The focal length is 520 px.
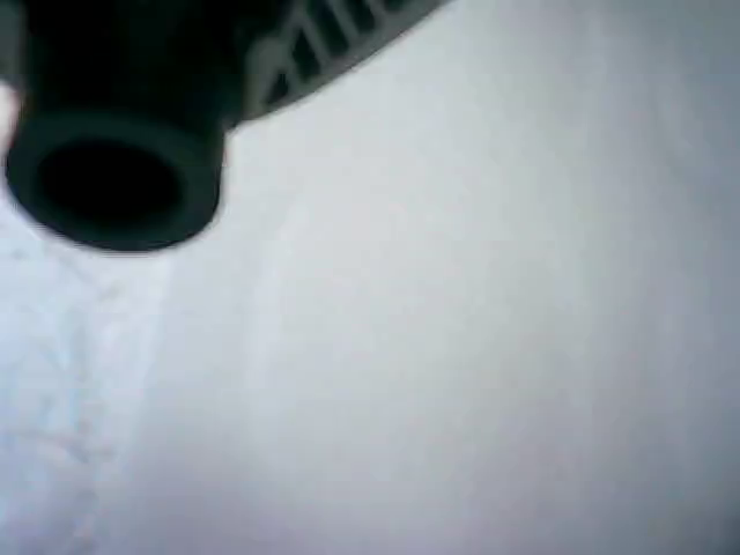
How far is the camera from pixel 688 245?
18.9 centimetres

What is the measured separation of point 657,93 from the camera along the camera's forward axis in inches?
6.61

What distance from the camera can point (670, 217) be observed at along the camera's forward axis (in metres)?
0.185

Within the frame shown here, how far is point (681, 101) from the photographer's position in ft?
0.552

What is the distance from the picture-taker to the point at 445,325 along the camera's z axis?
0.683 ft

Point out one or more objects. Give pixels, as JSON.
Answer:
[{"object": "black sleeve", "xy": [117, 178]}]
